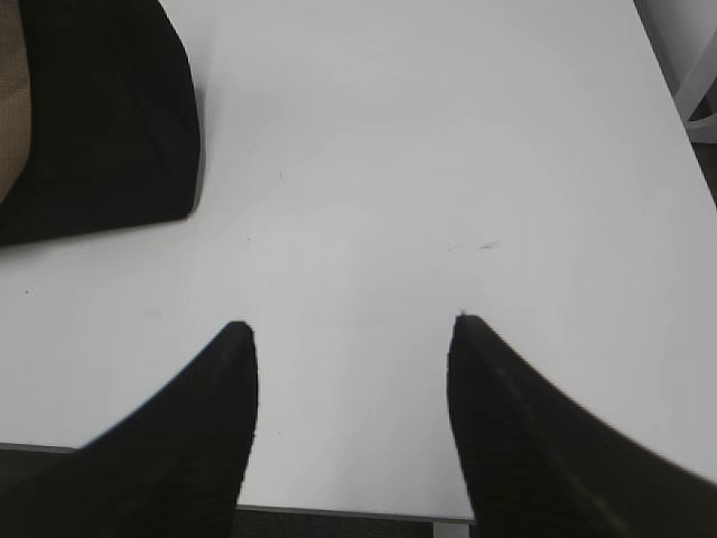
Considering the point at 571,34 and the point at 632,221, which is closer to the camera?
the point at 632,221

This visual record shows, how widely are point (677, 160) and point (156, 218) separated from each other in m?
0.42

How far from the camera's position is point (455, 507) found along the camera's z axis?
0.30 metres

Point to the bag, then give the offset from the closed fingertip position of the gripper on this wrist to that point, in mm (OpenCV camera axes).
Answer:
(101, 112), offset (-165, -112, 233)

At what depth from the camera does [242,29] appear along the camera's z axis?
0.56 meters

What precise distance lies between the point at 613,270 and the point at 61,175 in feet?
1.27

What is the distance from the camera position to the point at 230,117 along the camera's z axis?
48.3 cm

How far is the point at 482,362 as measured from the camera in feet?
0.32

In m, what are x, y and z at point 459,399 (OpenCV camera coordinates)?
(0.020, 0.030, 0.111)

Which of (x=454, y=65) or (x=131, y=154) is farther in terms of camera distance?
(x=454, y=65)

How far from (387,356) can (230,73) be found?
0.32 metres

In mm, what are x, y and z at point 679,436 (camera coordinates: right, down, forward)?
(188, 111, 327)

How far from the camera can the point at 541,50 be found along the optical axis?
21.11 inches

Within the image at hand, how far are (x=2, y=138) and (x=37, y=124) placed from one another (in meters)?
0.02

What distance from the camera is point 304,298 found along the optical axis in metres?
0.38

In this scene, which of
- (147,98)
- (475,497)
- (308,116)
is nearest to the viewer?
(475,497)

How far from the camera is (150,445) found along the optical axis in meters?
0.07

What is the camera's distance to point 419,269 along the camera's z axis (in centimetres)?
39.3
